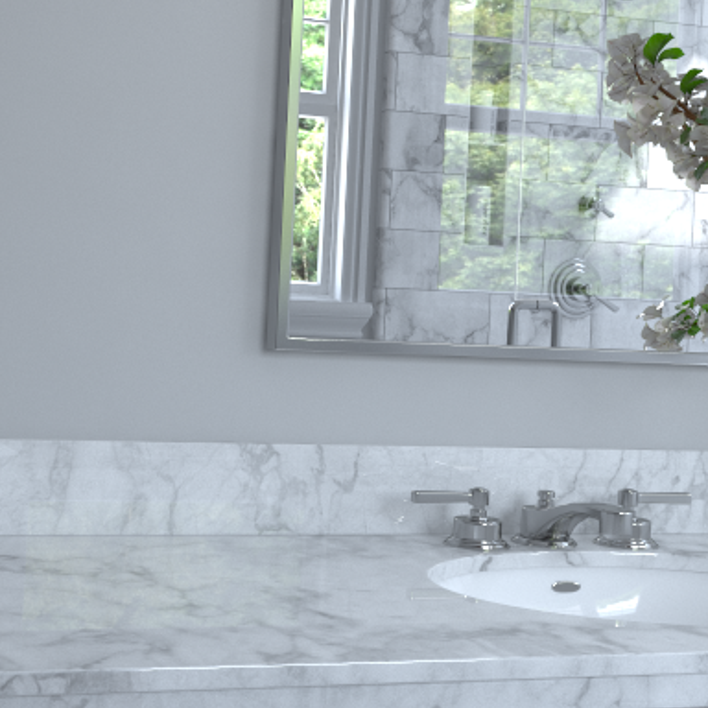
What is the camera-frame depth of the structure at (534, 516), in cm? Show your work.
Opposite edges: (410, 501), (689, 502)
True span across the line of sight ≈ 34.0 cm
Apparent span = √((689 − 410)² + (502 − 501)²) = 279 px
Focal length ≈ 1640 px
Distance = focal length × true span / apparent span = 1640 × 34.0 / 279 = 199.9 cm
